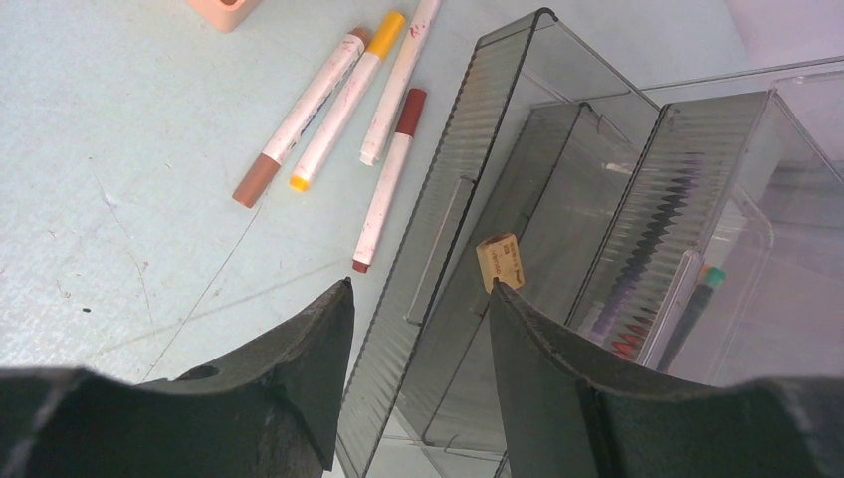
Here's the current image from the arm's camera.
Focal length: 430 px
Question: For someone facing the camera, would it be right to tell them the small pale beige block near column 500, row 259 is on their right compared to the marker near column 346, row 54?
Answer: no

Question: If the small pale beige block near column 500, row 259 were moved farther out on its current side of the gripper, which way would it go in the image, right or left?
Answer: right

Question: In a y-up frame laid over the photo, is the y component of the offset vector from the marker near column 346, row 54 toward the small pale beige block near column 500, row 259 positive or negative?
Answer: negative

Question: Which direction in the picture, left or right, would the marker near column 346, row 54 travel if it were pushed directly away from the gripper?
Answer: left

